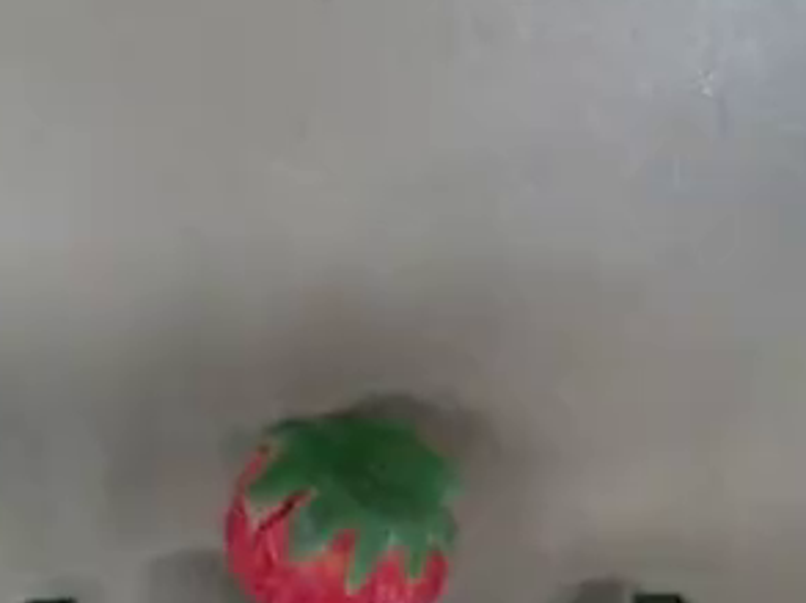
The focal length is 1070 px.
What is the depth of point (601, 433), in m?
0.159
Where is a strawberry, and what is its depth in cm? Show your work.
Location: (339, 524)
Endpoints: (226, 534), (452, 534)
Span in the image = 452 - 226 = 226 px
Physical span ≈ 3.0 cm
Depth = focal length × physical span / span in the image = 1070 × 3.0 / 226 = 14.2 cm
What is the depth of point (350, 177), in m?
0.158
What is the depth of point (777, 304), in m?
0.157
